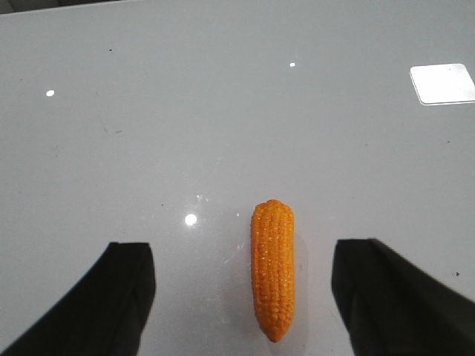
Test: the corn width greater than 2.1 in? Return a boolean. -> False
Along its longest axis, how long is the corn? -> 5.3 in
